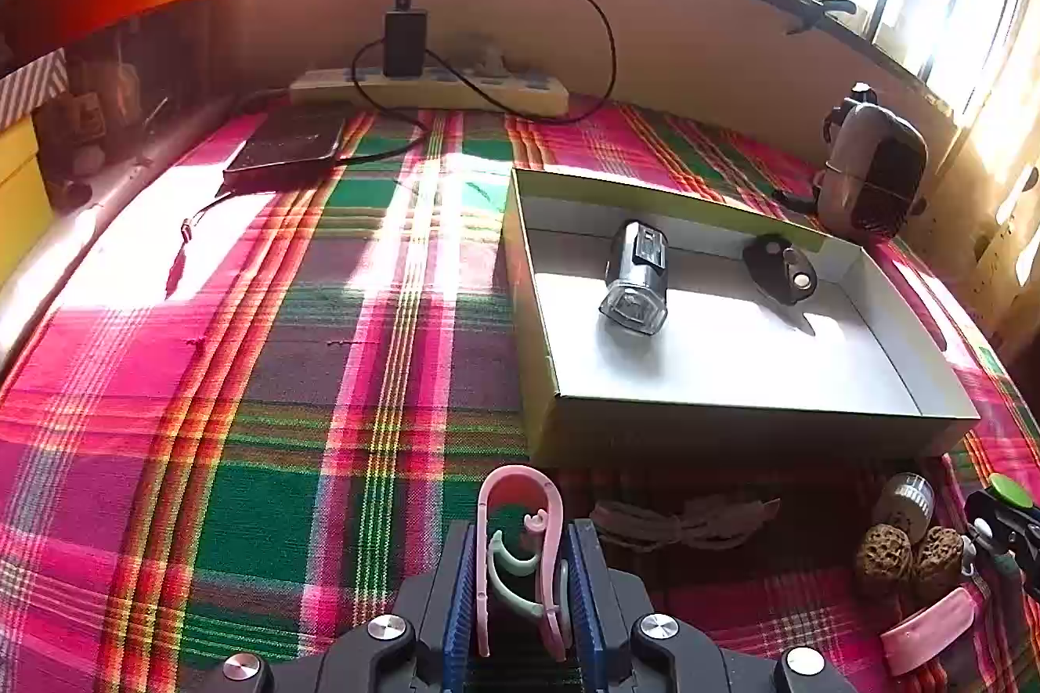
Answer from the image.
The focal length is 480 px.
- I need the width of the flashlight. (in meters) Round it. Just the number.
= 0.03
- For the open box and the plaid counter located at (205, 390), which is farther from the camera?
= open box
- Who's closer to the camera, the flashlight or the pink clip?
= pink clip
